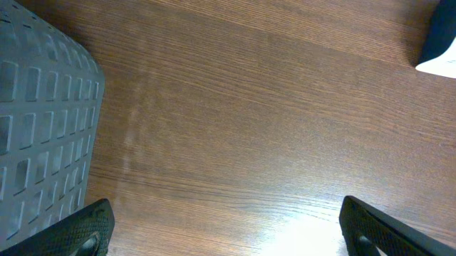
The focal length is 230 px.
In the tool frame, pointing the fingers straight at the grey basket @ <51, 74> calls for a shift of 6 inches left and 1 inch up.
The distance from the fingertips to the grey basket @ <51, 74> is 8 inches.
